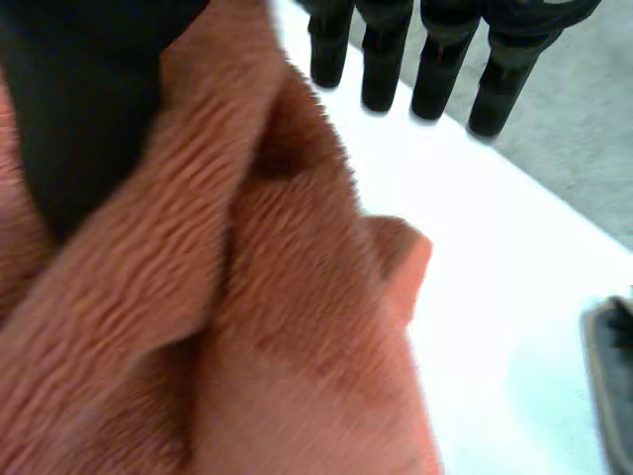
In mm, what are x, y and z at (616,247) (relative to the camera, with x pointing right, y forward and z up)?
(370, 470, -17)

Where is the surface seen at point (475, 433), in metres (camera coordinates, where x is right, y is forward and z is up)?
(0.073, 0.174, -0.090)

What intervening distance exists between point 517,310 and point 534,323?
13 millimetres

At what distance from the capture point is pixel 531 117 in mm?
497

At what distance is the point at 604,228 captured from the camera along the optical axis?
510 millimetres

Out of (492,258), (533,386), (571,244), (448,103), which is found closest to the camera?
(533,386)

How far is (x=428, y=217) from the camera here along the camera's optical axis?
11.17 inches

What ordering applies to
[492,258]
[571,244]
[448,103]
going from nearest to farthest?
1. [492,258]
2. [571,244]
3. [448,103]

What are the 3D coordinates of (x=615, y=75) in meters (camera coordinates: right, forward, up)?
(0.347, 0.443, 0.182)

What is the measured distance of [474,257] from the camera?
27.2cm

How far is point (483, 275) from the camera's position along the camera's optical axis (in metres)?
0.261

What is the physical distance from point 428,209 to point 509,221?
0.356 ft

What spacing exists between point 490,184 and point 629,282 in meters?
0.172

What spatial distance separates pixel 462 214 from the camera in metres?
0.314

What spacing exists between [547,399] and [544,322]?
0.216ft

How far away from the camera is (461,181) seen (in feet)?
1.192

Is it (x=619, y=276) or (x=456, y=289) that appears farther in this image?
(x=619, y=276)

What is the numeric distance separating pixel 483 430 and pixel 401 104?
36.9 centimetres

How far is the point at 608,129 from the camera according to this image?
465mm

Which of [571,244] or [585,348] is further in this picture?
[571,244]

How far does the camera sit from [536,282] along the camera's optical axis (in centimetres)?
29.0

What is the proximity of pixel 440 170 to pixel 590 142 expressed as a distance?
10.32 inches
